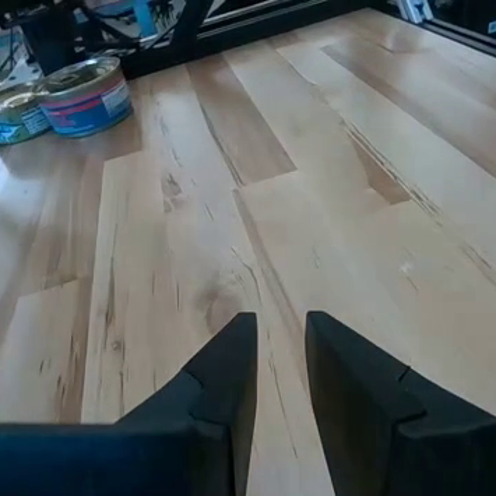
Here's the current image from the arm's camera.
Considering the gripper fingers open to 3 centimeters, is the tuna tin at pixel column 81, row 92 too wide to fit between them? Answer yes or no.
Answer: Yes.
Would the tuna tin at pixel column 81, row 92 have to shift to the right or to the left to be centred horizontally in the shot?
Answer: Right.
